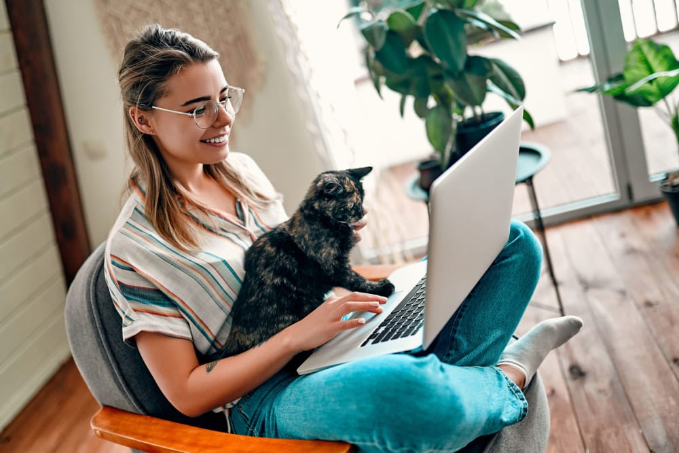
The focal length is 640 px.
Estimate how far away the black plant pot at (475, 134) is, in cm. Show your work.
Edges: (449, 164), (505, 115)
Physical size ≈ 26.6 cm
Size in pixels = √((505 - 449)² + (164 - 115)²) = 74 px
Distance = focal length × physical size / size in pixels = 640 × 26.6 / 74 = 230.1 cm
